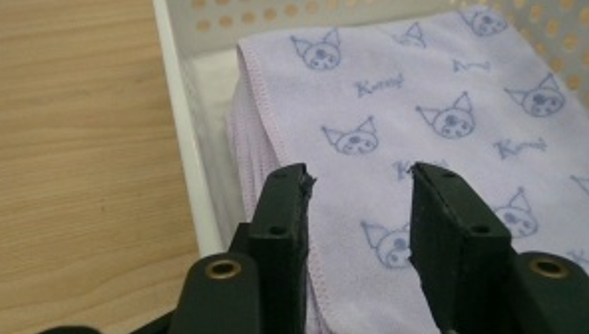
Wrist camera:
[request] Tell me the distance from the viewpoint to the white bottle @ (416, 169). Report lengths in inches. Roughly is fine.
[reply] There isn't a white bottle in this view.
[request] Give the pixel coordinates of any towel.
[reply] (450, 146)
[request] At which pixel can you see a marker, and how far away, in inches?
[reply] I can't tell, because I don't see any marker.
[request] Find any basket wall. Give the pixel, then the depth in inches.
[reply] (178, 124), 6 inches
